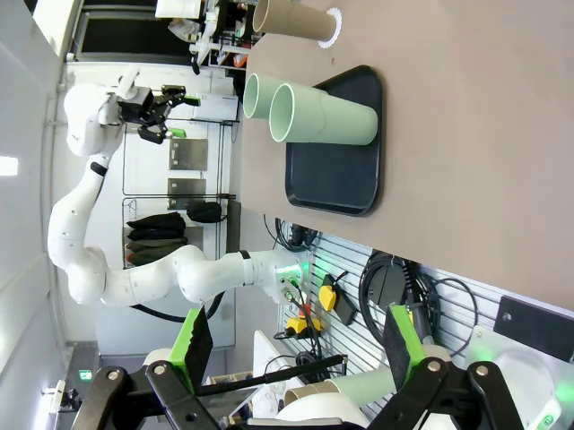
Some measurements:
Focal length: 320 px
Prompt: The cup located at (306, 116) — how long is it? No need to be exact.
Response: 172 millimeters

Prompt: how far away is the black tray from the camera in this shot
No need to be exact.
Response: 632 millimeters

